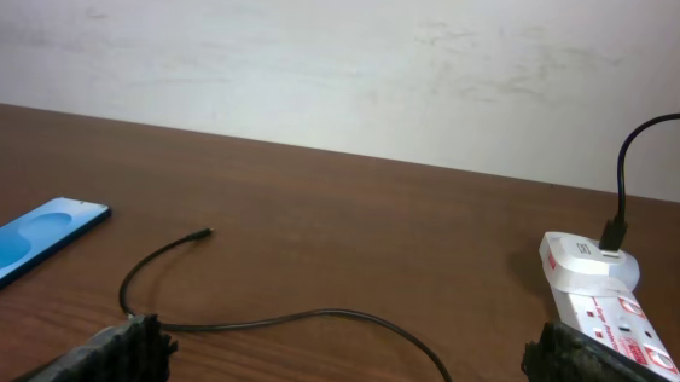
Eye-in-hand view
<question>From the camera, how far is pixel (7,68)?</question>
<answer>28.3 in.</answer>
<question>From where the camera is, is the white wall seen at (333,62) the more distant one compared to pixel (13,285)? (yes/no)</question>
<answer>Yes.</answer>
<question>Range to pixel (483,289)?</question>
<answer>14.6 in.</answer>
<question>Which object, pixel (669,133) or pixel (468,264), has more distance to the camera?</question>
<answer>Pixel (669,133).</answer>
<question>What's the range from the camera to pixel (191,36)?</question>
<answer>24.2 in.</answer>
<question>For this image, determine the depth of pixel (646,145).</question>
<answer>21.3 in.</answer>
